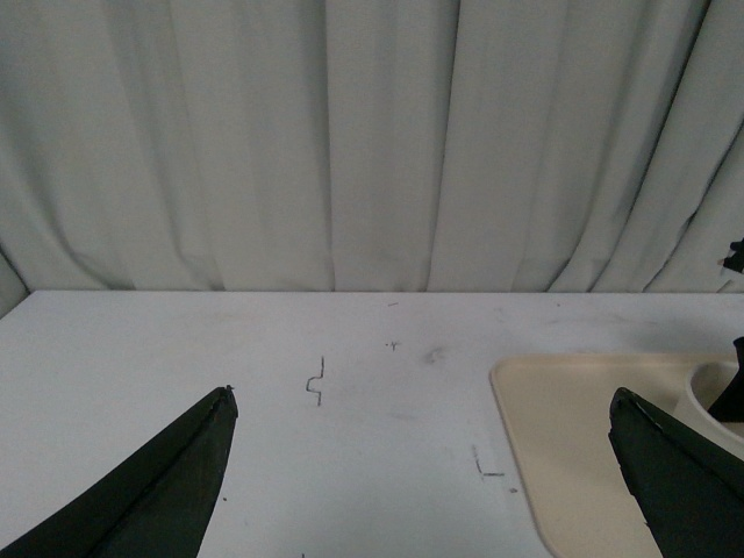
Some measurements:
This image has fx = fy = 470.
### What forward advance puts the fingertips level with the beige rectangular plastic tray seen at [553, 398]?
Estimated 25.5 centimeters.

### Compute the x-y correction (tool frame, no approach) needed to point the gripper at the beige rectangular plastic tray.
Slide 16.8 centimeters to the right and 24.8 centimeters down.

